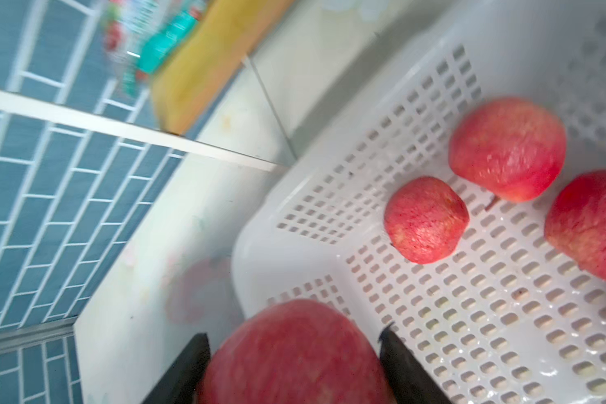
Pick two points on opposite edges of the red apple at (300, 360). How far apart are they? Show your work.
True size ≈ 4.6 cm
Edge pixels: (210, 360), (379, 360)
Apparent size = 379 − 210 = 169 px
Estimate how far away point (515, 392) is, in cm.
19.4
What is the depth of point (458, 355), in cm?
21.6
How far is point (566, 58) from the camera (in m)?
0.151
